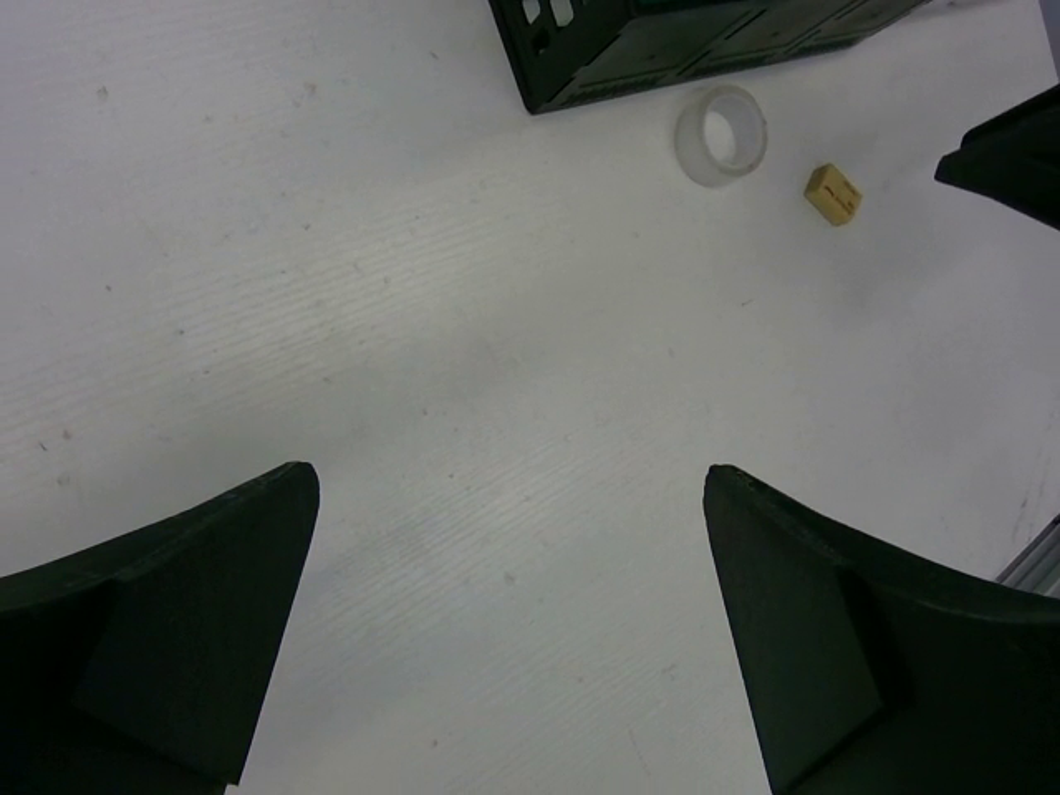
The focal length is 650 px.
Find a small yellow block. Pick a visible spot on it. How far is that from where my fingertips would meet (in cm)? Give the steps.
Where the fingertips would meet: pixel (509, 477), depth ≈ 14.9 cm
Small yellow block: pixel (833, 194), depth ≈ 38.5 cm
Ahead = object depth − fingertip depth = 38.5 − 14.9 = 23.6 cm
Right of the fingertips ≈ 18.5 cm
Down from the fingertips ≈ -14.3 cm
Straight-line distance = √(ahead² + right² + down²) = √(23.6² + 18.5² + (-14.3)²) = 33.2 cm
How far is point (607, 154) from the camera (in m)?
0.328
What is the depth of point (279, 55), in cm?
26.0
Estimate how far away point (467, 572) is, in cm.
29.2
